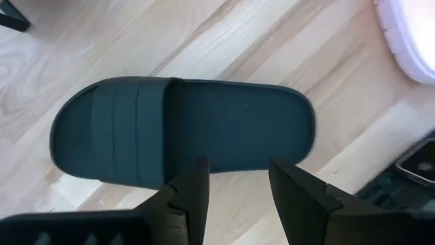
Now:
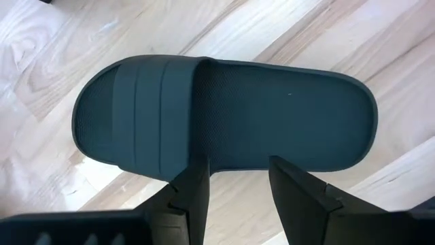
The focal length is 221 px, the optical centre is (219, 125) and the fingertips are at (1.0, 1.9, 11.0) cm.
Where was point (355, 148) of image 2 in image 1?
[299, 147]
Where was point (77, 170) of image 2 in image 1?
[53, 189]
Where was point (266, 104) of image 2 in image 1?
[228, 115]
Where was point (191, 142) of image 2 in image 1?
[165, 151]
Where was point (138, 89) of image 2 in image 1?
[115, 107]
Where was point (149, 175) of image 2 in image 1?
[129, 184]
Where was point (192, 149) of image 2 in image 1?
[166, 157]
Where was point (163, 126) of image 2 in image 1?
[140, 138]
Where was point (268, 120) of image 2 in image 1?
[230, 128]
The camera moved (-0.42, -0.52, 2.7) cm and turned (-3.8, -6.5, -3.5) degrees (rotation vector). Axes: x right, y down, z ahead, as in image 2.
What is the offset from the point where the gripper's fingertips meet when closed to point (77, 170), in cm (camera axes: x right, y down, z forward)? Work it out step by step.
Match in image 1: (53, 189)
Lens distortion: small
Without the rotation = (53, 189) rotated by (3.8, 6.5, 3.5) degrees = (89, 161)
Disparity in x = 89 - 77 = 12 px
Pixels from centre = 89 - 219 = -130 px
Depth = (focal length * move right - pixels from centre * move ahead) / disparity = (221 * (-0.42) - (-130) * 2.7) / 12 = (-92.82 - (-351)) / 12 = 258.18 / 12 = 21.5 cm
Right of the camera ≈ -14.0 cm
Down from the camera ≈ 4.5 cm
Offset = (right, down, depth) - fingertips = (-14.0, 4.5, 21.5) - (1.0, 1.9, 11.0) = (-15.0, 2.6, 10.5) cm
Between the fingers? no
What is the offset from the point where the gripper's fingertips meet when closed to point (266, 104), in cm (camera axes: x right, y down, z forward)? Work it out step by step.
Match in image 1: (228, 115)
Lens distortion: small
Without the rotation = (228, 115) rotated by (3.8, 6.5, 3.5) degrees = (255, 101)
Disparity in x = 255 - 266 = -11 px
Pixels from centre = 255 - 219 = 36 px
Depth = (focal length * move right - pixels from centre * move ahead) / disparity = (221 * (-0.42) - 36 * 2.7) / (-11) = (-92.82 - 97.2) / (-11) = -190.02 / (-11) = 17.3 cm
Right of the camera = (x - centre x) * depth / focal length = (266 - 219) * 17.3 / 221 = 3.7 cm
Down from the camera = (y - centre y) * depth / focal length = (104 - 125) * 17.3 / 221 = -1.6 cm
Offset = (right, down, depth) - fingertips = (3.7, -1.6, 17.3) - (1.0, 1.9, 11.0) = (2.7, -3.5, 6.3) cm
Between the fingers? no
